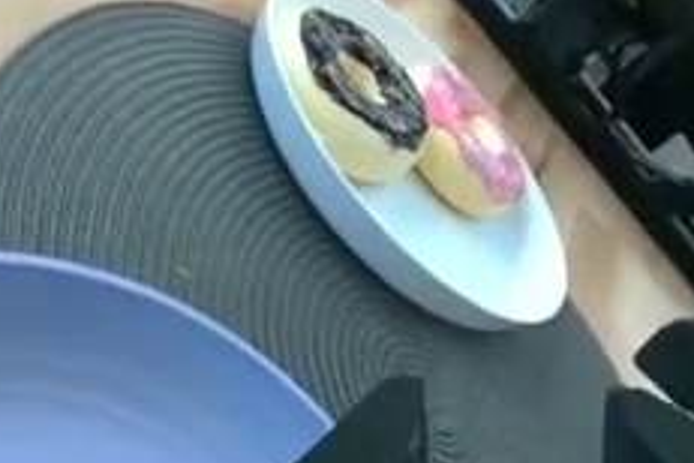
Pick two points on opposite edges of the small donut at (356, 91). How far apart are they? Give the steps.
Actual size ~ 8.0 cm
Edge pixels: (303, 13), (404, 170)
Apparent size = sqrt((404 - 303)**2 + (170 - 13)**2) = 187 px
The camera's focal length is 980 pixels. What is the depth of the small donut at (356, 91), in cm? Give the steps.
Depth = focal length * actual size / apparent size = 980 * 8.0 / 187 = 41.9 cm
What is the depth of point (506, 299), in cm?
42.3
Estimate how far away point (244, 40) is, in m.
0.392
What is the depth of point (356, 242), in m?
0.358
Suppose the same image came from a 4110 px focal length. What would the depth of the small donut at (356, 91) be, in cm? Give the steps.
Depth = focal length * actual size / apparent size = 4110 * 8.0 / 187 = 175.8 cm
